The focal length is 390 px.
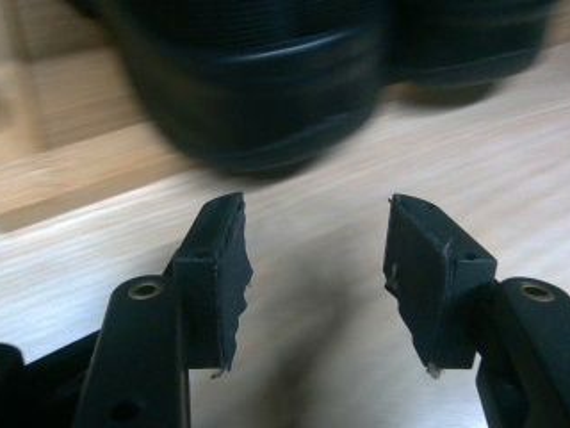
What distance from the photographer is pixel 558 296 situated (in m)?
0.065

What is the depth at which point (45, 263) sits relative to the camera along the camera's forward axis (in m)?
0.121

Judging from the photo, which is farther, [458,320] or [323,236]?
[323,236]

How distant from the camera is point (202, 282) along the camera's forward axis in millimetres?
66

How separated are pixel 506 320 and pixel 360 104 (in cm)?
7.6

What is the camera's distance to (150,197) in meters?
0.136

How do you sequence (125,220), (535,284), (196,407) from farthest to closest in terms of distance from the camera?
(125,220) → (196,407) → (535,284)

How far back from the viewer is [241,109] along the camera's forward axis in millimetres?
105

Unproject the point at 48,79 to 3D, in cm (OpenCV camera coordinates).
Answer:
(-9.8, -5.6, 15.8)

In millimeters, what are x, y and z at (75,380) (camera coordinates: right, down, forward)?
(-34, 27, 61)

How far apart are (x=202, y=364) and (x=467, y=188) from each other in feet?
0.393

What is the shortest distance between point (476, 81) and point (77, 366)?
0.156 metres

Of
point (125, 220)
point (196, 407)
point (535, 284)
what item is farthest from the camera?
point (125, 220)

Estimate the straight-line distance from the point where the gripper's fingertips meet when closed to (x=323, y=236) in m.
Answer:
0.019

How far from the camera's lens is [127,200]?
135mm

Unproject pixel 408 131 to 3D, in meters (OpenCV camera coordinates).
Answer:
(0.051, -0.034, 0.160)

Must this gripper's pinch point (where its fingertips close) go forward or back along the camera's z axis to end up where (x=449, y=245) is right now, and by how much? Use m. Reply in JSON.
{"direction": "back", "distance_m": 0.040}

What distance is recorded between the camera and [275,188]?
0.464ft

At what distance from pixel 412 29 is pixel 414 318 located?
0.104 metres

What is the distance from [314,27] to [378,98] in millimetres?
38

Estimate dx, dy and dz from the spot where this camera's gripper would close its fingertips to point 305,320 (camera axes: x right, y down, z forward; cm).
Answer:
(-0.2, 2.4, 0.3)

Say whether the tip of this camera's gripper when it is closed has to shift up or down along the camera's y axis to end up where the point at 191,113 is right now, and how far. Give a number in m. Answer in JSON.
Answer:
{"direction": "up", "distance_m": 0.037}

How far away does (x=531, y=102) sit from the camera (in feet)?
0.573

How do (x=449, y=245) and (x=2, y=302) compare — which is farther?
(x=2, y=302)

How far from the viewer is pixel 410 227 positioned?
0.083 meters

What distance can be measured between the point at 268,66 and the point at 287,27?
10 millimetres

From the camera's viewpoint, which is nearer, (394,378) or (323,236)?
(394,378)
